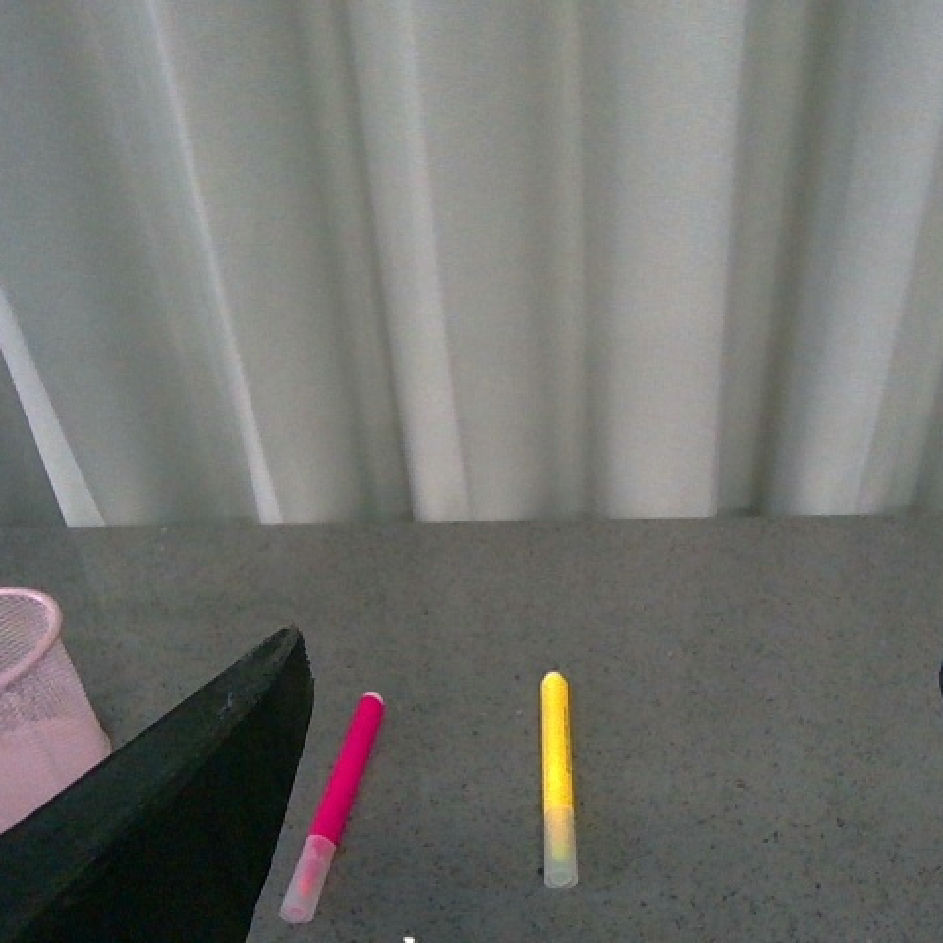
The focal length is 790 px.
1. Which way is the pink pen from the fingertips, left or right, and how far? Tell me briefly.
12.3 cm to the left, more or less.
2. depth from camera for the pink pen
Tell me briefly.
34.8 cm.
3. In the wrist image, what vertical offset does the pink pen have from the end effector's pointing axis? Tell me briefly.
Looks like 27.1 cm down.
